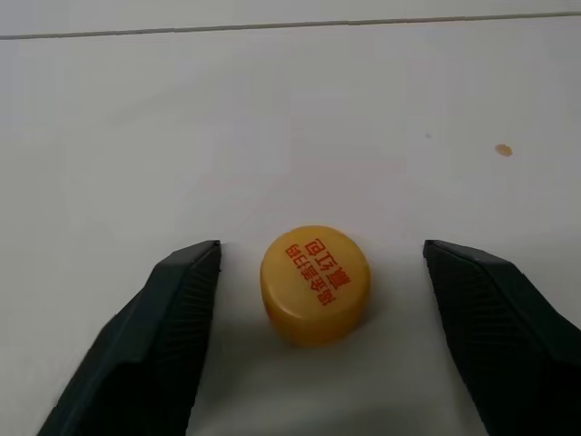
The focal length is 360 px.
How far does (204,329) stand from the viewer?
0.271 feet

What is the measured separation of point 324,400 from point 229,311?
0.033 m

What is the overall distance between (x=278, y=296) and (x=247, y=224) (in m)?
0.034

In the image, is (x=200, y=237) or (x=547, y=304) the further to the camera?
(x=200, y=237)

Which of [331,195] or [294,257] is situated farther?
[331,195]

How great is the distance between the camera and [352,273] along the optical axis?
85mm

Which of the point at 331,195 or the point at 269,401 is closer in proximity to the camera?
the point at 269,401

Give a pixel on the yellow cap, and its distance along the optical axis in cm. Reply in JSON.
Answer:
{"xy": [314, 284], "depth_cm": 8.3}

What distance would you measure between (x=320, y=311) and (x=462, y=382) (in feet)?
0.132

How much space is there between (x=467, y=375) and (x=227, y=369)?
5.5cm

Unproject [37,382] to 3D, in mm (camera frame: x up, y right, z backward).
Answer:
(-41, -61, -87)

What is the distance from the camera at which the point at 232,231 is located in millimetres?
109

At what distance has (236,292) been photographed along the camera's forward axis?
0.099 m

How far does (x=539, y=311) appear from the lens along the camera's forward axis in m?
0.063

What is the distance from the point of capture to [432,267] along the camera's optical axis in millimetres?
93

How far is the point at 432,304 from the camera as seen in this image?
96 mm

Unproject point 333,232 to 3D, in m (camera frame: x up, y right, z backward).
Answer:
(-0.004, 0.012, -0.091)

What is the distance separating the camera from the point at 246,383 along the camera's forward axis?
0.285 ft
